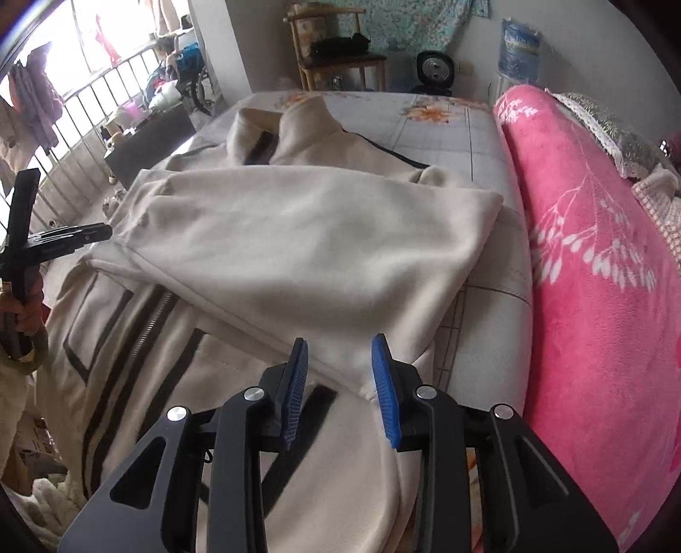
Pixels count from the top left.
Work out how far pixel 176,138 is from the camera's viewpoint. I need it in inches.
Looks like 44.2 inches.
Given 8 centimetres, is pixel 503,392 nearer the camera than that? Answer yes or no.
no
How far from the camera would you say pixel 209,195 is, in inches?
I'd say 10.3 inches.
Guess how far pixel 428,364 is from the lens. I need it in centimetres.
The depth is 13.7 centimetres.
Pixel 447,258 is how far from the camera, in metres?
Estimated at 0.165 metres.
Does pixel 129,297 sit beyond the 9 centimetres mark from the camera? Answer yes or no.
yes
